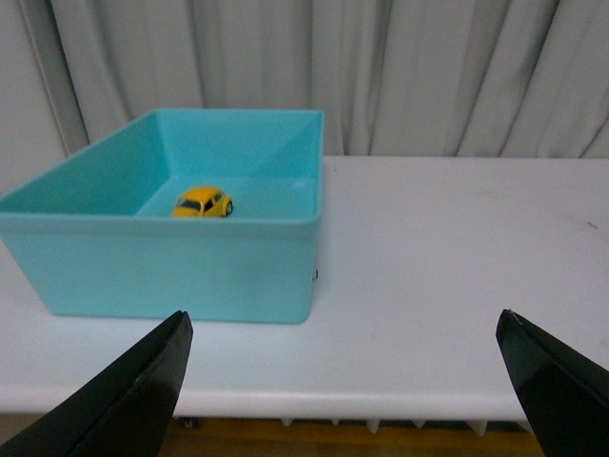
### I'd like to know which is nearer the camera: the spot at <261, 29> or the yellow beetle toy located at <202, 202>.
the yellow beetle toy located at <202, 202>

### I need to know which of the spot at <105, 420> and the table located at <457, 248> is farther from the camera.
the table located at <457, 248>

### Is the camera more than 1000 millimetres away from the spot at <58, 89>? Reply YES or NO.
NO

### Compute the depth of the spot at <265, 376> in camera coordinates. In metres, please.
approximately 0.288 metres

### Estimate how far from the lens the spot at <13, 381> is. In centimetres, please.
approximately 28.4 centimetres

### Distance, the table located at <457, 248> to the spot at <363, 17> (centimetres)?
approximately 34.0 centimetres

